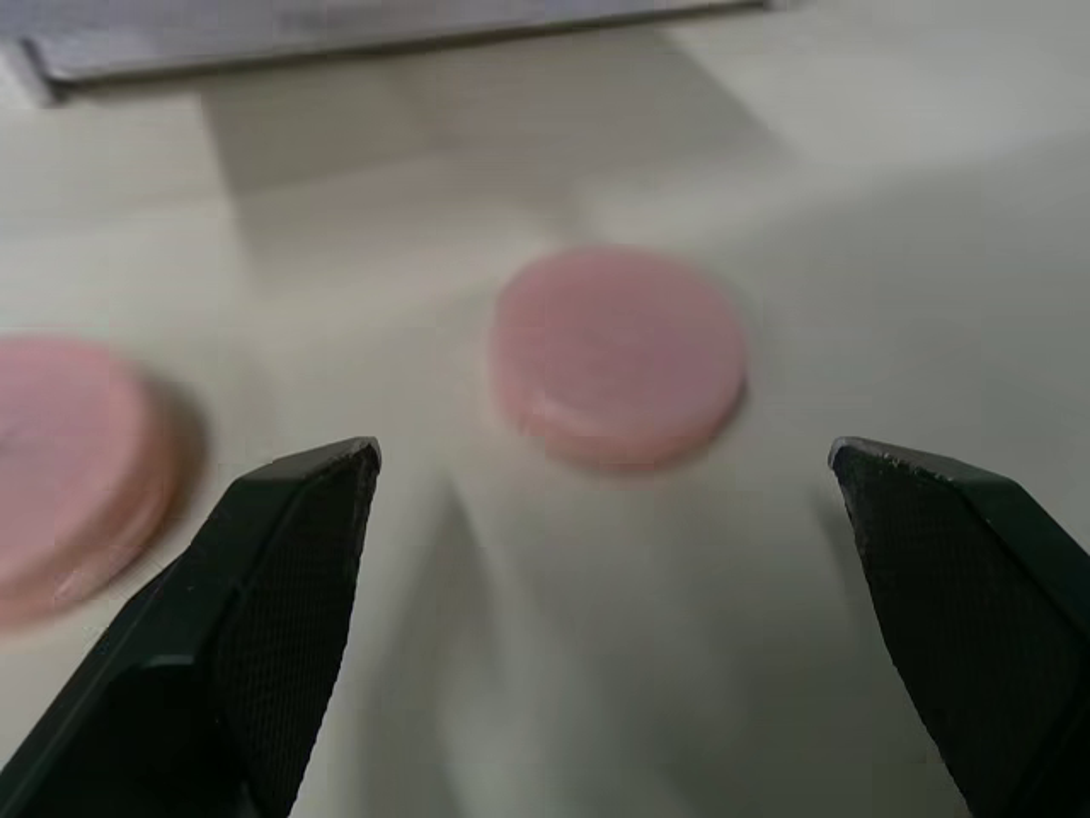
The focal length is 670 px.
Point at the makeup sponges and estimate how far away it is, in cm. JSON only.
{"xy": [617, 355], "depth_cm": 13.6}
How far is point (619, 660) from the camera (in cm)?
10.9
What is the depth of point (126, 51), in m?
0.192
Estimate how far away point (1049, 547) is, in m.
0.064
